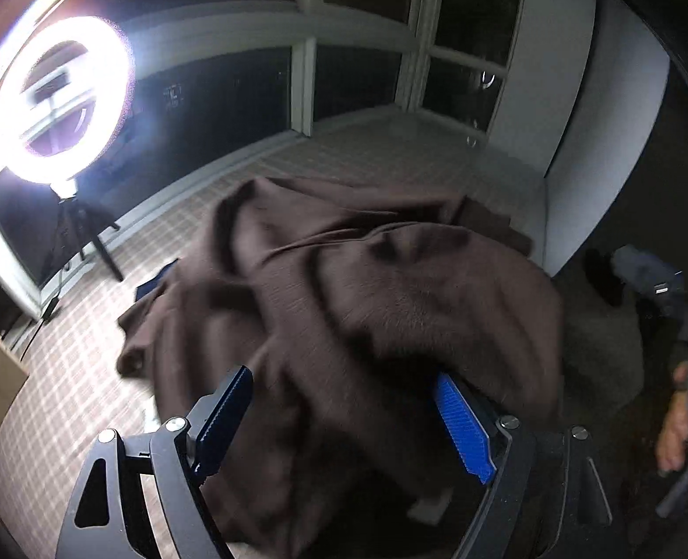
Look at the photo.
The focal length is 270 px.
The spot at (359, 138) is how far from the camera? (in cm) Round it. 81 cm
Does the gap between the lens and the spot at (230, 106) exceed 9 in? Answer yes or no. yes
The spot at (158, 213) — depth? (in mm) 495 mm
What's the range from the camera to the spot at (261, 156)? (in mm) 675 mm
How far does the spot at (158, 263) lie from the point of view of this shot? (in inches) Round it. 16 in
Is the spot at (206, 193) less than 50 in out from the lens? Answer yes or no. yes
